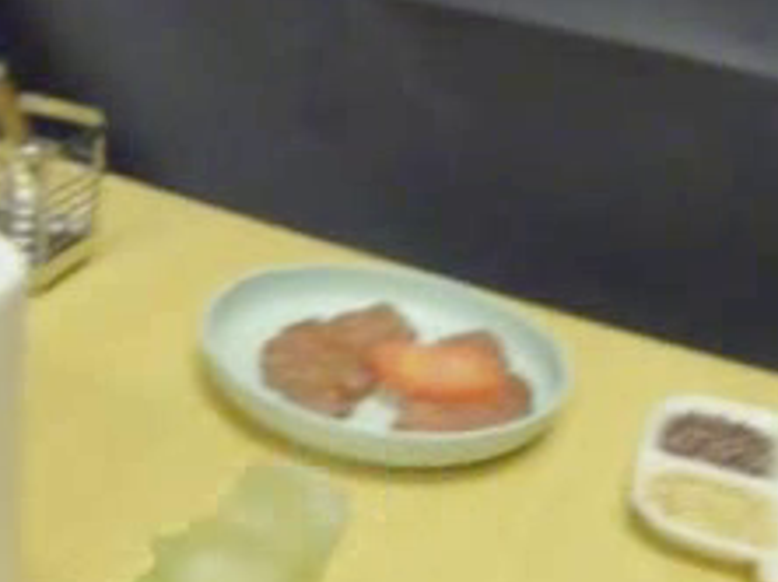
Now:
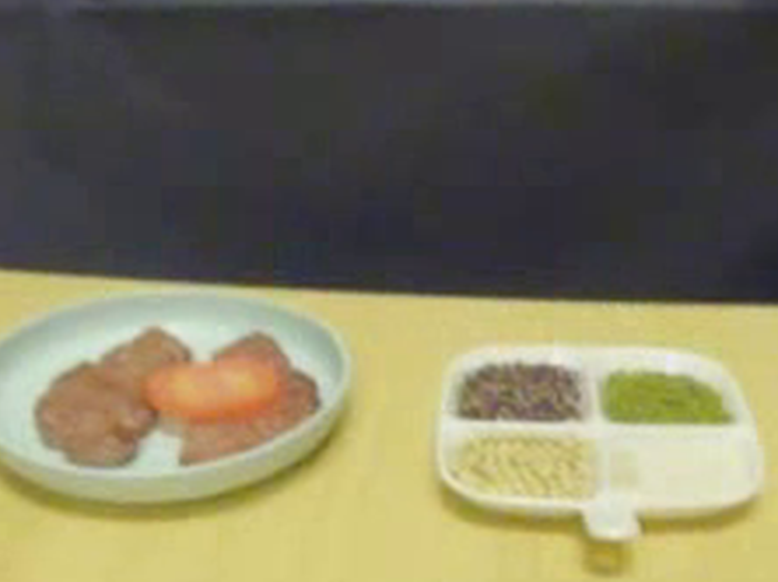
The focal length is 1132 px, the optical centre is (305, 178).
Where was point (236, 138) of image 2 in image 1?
[504, 148]
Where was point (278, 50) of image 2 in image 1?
[567, 73]
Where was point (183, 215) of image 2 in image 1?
[431, 211]
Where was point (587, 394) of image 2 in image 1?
out of view
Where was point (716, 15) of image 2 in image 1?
out of view
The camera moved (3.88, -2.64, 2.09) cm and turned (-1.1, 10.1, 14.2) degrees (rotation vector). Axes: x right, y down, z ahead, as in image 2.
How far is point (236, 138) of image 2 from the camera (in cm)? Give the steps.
Match in image 1: (504, 148)
Lens distortion: small
Corrected for the turn = (504, 148) rotated by (1.1, -10.1, -14.2) degrees = (289, 104)
Shift in x = 289 - 236 = 53 px
Pixels from centre = 289 - 305 = -16 px
Depth = (focal length * move right - pixels from centre * move ahead) / shift = (1132 * 3.88 - (-16) * 2.09) / 53 = (4392.16 - (-33.44)) / 53 = 4425.6 / 53 = 83.5 cm
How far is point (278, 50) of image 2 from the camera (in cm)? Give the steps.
Match in image 1: (567, 73)
Lens distortion: too large to triangulate
Depth by eye: about 82.0 cm
